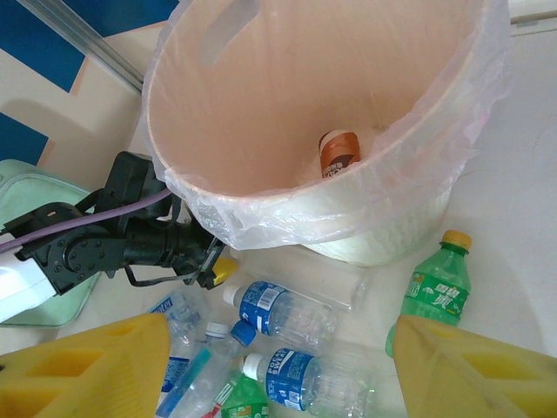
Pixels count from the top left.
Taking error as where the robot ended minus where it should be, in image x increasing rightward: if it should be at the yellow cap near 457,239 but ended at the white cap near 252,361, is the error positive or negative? negative
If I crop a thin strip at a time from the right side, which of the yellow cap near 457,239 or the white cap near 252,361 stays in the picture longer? the white cap
